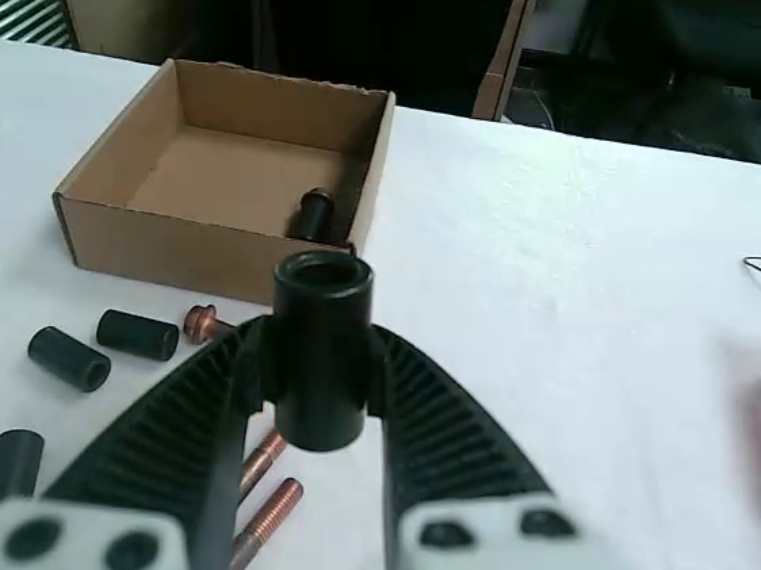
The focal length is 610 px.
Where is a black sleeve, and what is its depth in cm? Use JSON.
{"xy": [324, 309], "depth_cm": 11.9}
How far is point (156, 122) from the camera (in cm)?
39.2
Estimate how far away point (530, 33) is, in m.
1.815
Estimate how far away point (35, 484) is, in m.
0.242
